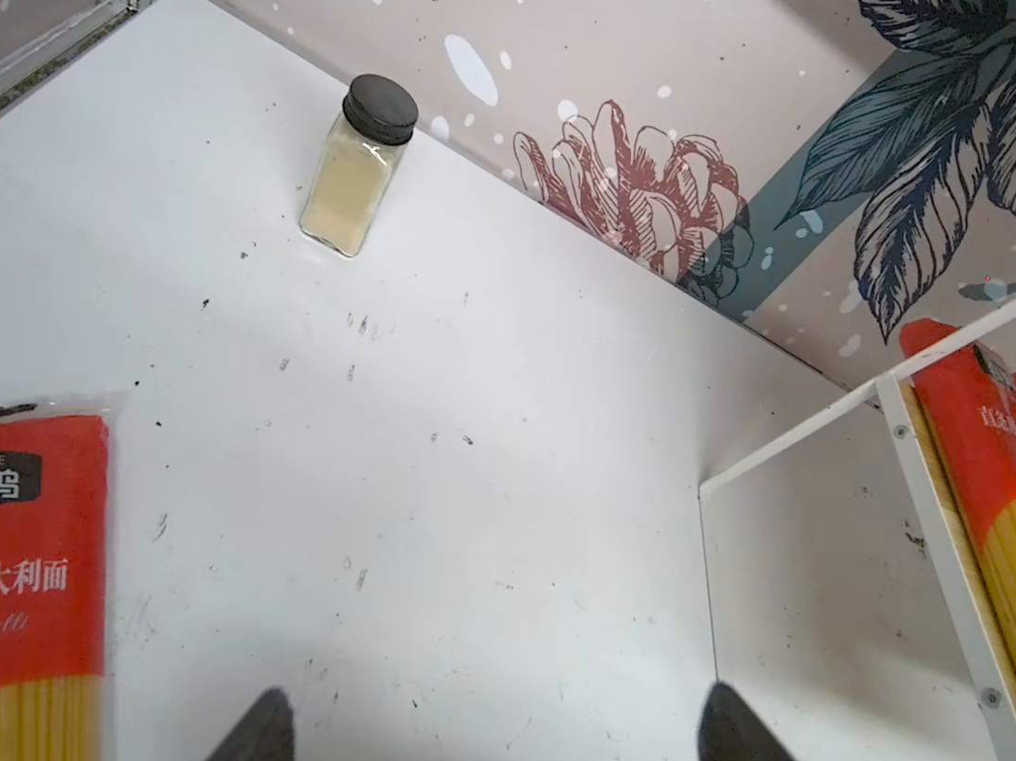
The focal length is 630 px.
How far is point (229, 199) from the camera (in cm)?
41.3
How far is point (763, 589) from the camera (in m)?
0.461
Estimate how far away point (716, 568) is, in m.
0.449
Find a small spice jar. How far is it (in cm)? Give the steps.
Pixel: (376, 127)
Endpoints: (323, 241), (393, 82)
Size in the image = sqrt((393 - 323)^2 + (241 - 82)^2) = 174 px
Physical size ≈ 10.7 cm
Depth = focal length * physical size / size in the image = 630 * 10.7 / 174 = 38.7 cm
